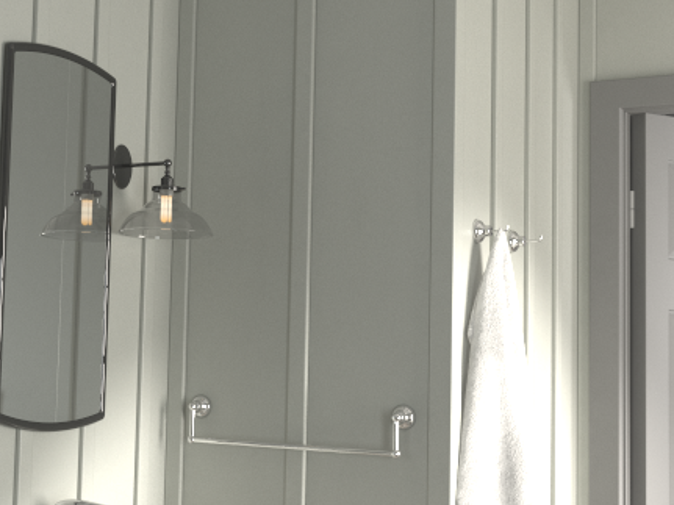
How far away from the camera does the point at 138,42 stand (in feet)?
11.4

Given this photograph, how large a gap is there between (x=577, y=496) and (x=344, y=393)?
1083mm

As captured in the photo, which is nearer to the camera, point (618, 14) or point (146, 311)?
point (146, 311)

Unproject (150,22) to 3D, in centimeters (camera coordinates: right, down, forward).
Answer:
(-47, -59, 352)

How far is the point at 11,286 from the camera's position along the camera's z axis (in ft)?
9.71

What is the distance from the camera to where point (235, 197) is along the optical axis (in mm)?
3547

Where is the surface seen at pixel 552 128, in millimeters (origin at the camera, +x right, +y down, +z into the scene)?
(590, -346, 4024)

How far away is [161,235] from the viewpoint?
3427mm

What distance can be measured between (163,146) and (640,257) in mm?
1472

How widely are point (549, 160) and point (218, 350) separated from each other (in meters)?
1.11

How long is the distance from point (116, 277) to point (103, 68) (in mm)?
513

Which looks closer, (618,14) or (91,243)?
(91,243)

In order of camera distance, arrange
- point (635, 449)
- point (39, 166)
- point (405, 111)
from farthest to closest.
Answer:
1. point (635, 449)
2. point (405, 111)
3. point (39, 166)

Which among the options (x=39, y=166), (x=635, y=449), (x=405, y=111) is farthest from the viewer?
(x=635, y=449)

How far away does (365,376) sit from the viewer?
3352 millimetres

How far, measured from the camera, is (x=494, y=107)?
356cm

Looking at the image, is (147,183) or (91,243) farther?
(147,183)

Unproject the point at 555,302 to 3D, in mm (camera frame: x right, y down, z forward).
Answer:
(589, 137, 3977)

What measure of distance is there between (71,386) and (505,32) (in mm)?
1457

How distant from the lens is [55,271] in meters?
3.11

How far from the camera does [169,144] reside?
3.60 metres

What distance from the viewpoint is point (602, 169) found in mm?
4192

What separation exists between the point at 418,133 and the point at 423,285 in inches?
14.2
